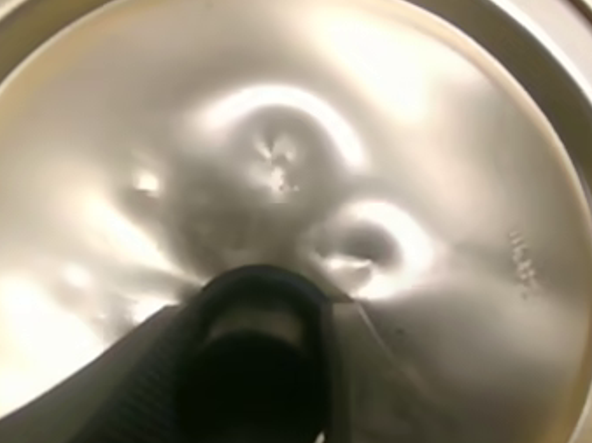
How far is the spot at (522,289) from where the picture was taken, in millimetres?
That's 164 mm.
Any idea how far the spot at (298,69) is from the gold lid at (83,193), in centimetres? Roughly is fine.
Somewhere around 6 cm.
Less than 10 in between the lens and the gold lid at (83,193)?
yes
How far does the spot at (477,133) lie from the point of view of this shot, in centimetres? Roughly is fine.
The spot at (477,133) sits about 16 cm away.
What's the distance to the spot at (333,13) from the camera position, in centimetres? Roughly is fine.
That's 17 cm.
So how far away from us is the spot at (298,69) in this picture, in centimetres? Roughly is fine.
The depth is 16 cm.
